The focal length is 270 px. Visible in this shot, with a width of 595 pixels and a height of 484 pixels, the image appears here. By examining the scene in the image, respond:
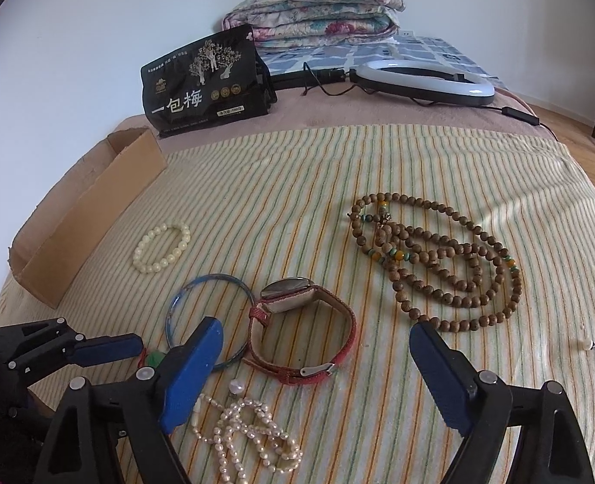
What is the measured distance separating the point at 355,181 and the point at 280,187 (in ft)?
0.221

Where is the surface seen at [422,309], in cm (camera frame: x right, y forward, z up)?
(7.3, 13.9, -3.9)

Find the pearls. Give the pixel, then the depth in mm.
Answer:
[247, 435], 111 mm

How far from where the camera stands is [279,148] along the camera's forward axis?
0.938 ft

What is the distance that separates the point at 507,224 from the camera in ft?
0.528

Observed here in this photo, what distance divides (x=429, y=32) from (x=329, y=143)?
4.697ft

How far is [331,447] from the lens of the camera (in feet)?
0.338

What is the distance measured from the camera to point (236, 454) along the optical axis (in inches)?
4.14

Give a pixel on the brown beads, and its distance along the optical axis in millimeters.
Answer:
(437, 262), 151 millimeters

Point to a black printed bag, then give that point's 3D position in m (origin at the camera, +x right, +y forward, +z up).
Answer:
[202, 81], at (-0.161, 0.360, 0.264)

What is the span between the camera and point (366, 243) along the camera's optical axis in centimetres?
17.7

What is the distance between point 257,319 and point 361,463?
0.099 m

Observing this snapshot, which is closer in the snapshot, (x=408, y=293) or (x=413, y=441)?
(x=413, y=441)

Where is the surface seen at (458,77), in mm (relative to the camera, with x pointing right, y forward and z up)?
(284, 345, 301)

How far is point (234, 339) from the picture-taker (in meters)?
0.154

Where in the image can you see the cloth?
(203,206)

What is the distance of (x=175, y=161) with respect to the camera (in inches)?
13.22

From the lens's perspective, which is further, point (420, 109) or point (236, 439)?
point (420, 109)

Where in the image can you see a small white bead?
[587,343]

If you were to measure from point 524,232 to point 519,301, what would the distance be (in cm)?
6.8

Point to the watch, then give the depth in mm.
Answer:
[303,336], 148 mm

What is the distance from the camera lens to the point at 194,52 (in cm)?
32.9

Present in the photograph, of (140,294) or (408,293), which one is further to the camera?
(140,294)
